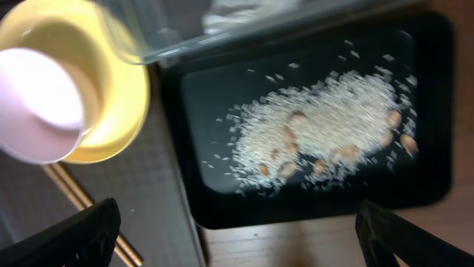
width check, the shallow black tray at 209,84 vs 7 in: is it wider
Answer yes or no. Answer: Yes
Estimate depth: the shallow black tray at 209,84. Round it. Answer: 27 cm
